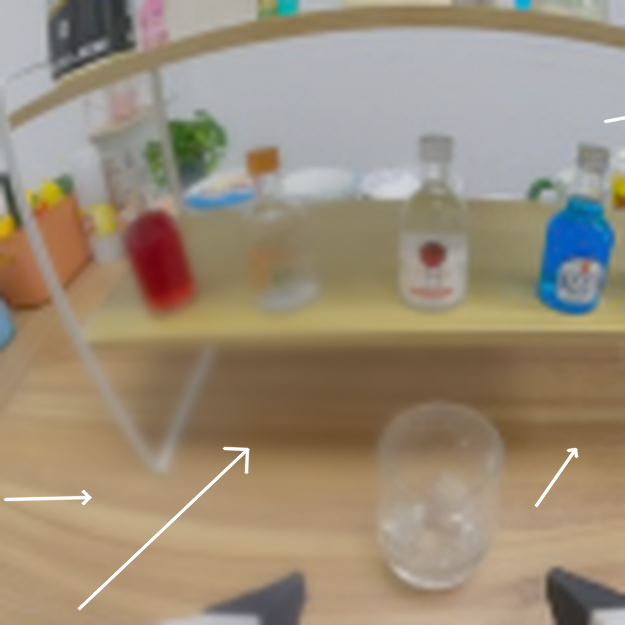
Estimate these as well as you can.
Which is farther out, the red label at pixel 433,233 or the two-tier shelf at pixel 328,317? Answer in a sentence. Comparing the two-tier shelf at pixel 328,317 and the red label at pixel 433,233, the more distant object is the two-tier shelf.
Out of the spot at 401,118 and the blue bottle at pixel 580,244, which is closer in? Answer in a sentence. Of the spot at 401,118 and the blue bottle at pixel 580,244, the one in front from the camera's view is the blue bottle at pixel 580,244.
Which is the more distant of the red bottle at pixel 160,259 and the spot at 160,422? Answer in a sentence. In terms of distance to the camera, between the red bottle at pixel 160,259 and the spot at 160,422 the larger belongs to the spot at 160,422.
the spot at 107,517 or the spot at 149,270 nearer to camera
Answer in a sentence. Of the spot at 107,517 and the spot at 149,270, the shallower in depth is the spot at 149,270.
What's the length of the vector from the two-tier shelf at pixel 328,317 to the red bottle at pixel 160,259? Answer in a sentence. The vector from the two-tier shelf at pixel 328,317 to the red bottle at pixel 160,259 has a length of 11.3 cm.
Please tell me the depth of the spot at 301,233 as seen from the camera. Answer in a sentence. From the lens, the spot at 301,233 is about 25.9 cm away.
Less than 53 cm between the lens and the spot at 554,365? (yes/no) Yes
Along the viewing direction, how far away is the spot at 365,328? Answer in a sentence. The spot at 365,328 has a depth from the camera of 25.6 cm.
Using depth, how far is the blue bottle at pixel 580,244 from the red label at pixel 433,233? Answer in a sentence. The distance of the blue bottle at pixel 580,244 from the red label at pixel 433,233 is about 8.1 cm.
